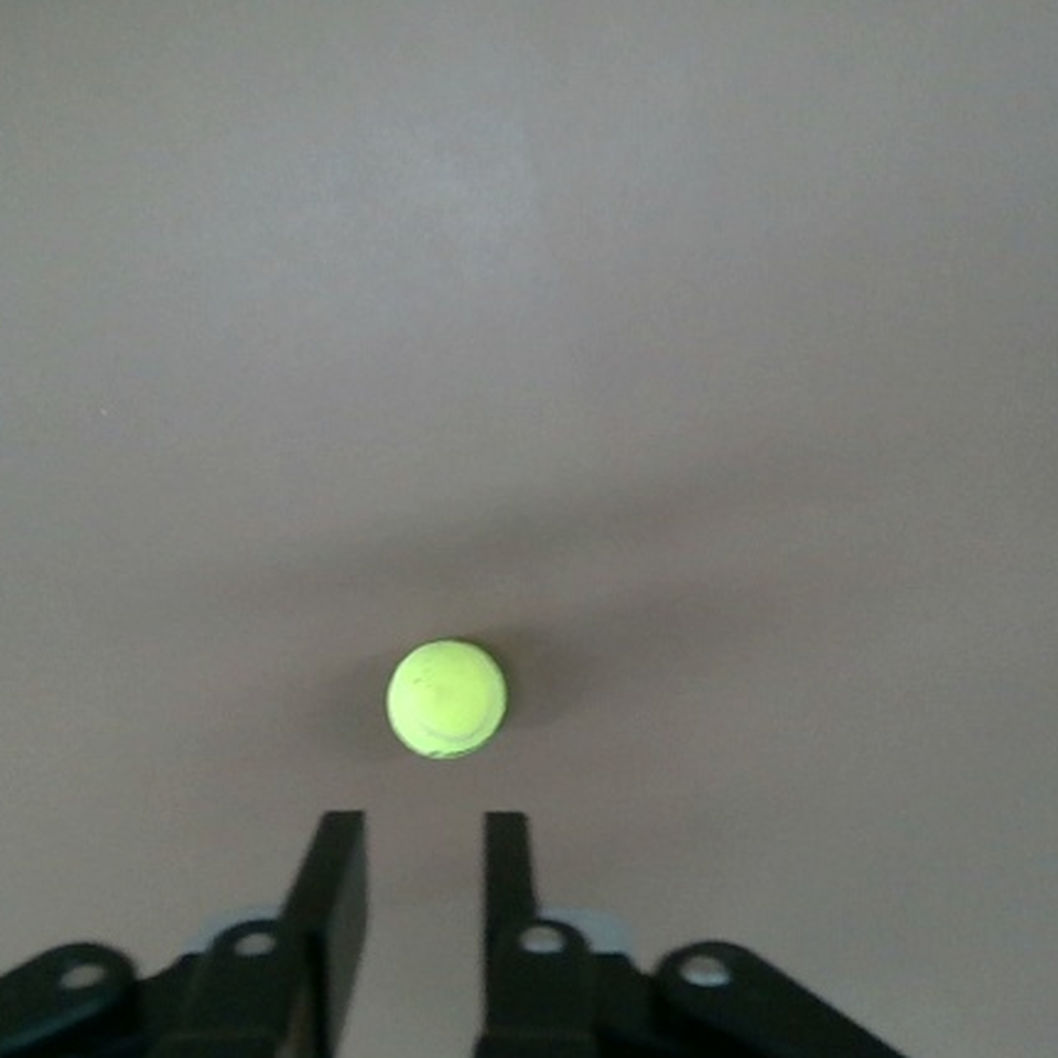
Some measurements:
Operator: gripper aperture needed for the ball @ column 450, row 686?
Robot: 6.5 cm
